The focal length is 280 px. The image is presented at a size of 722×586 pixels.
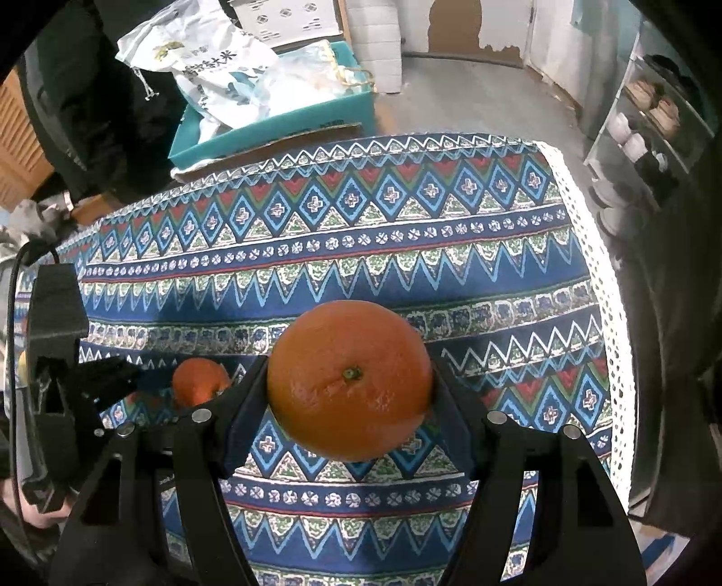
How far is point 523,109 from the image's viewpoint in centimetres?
79.9

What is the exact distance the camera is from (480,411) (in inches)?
2.93

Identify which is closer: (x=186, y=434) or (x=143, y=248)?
(x=186, y=434)

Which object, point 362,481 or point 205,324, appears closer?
point 362,481

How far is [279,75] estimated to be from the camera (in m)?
0.338

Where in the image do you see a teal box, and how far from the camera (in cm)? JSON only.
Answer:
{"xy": [280, 122], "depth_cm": 35.0}

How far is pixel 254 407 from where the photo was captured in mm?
87

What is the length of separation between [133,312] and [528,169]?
1.426 feet

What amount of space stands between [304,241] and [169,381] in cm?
16.9

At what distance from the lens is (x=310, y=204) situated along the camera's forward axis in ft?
0.813

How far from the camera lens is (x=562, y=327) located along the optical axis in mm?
166

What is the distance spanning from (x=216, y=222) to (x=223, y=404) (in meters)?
0.228

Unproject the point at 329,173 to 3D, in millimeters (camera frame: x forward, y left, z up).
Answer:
(247, 19, 112)

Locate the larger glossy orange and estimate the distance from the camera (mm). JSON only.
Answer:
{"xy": [350, 381], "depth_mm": 83}

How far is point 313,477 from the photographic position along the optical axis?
16.7cm

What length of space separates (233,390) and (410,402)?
0.061 meters

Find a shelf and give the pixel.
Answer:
(649, 118)

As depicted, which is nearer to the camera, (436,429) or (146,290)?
(436,429)

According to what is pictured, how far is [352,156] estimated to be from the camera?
245mm

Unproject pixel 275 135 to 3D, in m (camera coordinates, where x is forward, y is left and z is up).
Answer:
(0.370, 0.113, 0.240)
